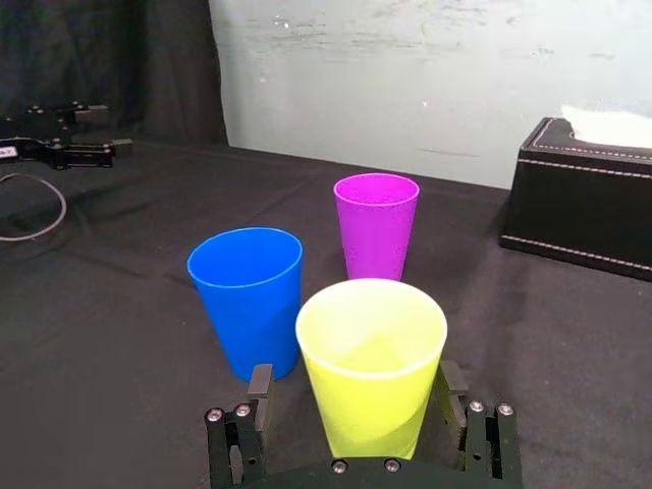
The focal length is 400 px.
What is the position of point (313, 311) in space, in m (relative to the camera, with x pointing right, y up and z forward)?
(-0.007, -0.026, 0.177)

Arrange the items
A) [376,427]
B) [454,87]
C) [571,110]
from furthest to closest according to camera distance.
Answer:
[454,87] > [571,110] > [376,427]

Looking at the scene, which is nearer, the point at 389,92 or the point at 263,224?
the point at 263,224

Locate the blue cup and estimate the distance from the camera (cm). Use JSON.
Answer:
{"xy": [247, 295], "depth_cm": 20.1}

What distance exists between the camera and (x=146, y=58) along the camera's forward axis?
86.0 centimetres

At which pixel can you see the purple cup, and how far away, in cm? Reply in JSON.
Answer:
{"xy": [376, 225], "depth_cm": 28.4}

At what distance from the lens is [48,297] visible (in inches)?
13.14

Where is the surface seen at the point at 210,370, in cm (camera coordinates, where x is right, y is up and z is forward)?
(-7.8, -7.7, 25.9)

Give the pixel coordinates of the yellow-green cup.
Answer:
[372, 368]

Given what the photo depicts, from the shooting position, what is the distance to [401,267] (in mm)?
324

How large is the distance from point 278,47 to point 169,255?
2.176 feet

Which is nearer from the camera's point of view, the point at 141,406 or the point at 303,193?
the point at 141,406

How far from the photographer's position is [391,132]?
821 millimetres

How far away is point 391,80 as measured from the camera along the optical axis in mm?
772

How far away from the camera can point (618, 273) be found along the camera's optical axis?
13.03 inches

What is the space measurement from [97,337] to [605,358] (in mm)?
348

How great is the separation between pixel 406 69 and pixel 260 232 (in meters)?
0.621

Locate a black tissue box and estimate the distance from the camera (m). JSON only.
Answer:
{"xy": [586, 204], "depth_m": 0.321}

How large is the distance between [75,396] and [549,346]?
0.304m

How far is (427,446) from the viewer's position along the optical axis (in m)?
0.207

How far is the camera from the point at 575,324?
283 mm
